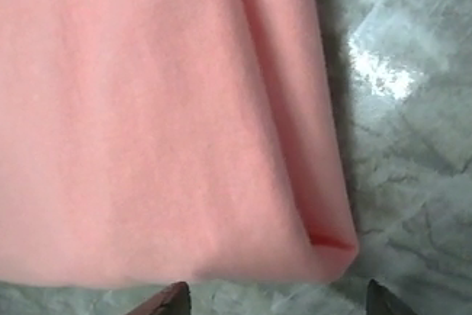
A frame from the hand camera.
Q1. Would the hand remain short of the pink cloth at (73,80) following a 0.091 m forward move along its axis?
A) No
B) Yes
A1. A

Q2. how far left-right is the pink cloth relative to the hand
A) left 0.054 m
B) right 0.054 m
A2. A

